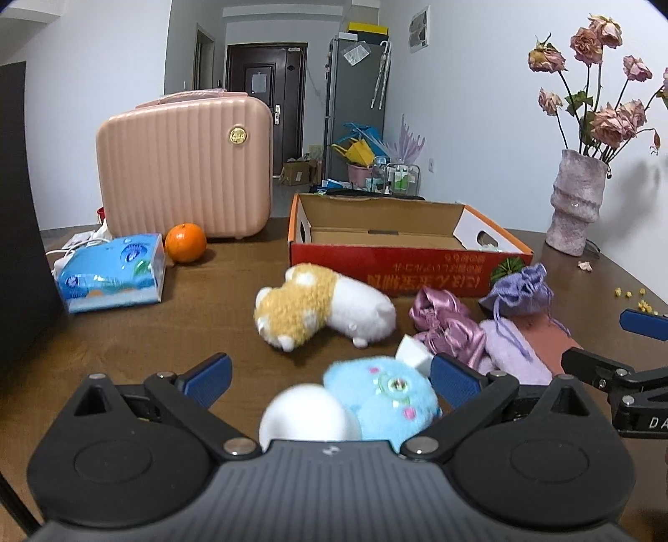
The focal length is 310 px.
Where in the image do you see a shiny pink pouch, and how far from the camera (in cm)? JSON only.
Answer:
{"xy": [447, 325], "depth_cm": 23.6}

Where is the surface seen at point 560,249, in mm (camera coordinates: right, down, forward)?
(540, -70, 593)

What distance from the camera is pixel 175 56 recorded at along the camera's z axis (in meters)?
2.00

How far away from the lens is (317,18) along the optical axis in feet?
10.93

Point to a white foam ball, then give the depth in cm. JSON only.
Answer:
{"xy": [305, 417], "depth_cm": 17.1}

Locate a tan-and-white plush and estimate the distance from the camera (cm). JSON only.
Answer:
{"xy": [322, 309], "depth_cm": 29.3}

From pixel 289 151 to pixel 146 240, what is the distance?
14.951ft

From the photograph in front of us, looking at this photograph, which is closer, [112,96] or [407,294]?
[407,294]

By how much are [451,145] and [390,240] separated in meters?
1.34

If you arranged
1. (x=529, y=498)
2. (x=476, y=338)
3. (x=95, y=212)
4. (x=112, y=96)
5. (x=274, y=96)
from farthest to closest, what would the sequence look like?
(x=274, y=96) > (x=95, y=212) > (x=112, y=96) > (x=476, y=338) > (x=529, y=498)

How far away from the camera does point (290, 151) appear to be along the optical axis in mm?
4476

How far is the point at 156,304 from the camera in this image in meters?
0.34

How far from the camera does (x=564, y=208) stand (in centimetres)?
55.2

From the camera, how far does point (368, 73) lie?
2509 millimetres

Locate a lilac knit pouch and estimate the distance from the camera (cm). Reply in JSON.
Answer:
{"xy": [518, 288], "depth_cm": 25.7}

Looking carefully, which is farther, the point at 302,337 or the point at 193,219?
the point at 193,219

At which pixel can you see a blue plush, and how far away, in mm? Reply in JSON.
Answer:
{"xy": [384, 400], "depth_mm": 199}

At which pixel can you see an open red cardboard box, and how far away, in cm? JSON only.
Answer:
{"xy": [401, 271], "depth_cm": 36.1}

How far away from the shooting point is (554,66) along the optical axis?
318mm

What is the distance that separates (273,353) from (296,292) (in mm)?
63

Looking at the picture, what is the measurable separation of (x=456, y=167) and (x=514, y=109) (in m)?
0.56

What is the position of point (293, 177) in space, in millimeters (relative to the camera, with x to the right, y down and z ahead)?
(-530, -1381, 4087)

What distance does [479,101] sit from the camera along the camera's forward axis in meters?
1.22
